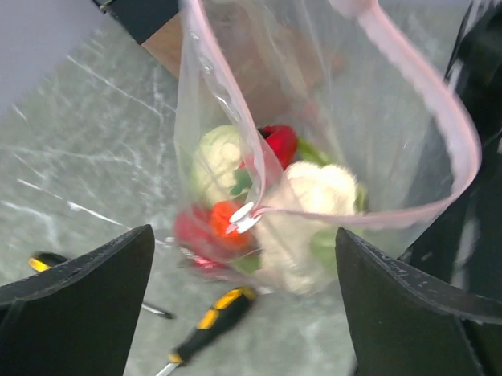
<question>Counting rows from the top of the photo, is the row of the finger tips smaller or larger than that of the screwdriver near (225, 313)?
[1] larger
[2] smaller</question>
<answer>2</answer>
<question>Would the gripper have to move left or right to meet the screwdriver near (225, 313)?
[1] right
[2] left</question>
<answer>2</answer>
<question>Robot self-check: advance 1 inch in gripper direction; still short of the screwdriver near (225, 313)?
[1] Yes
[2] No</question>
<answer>1</answer>
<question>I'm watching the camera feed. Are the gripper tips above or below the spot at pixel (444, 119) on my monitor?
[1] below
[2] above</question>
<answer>1</answer>
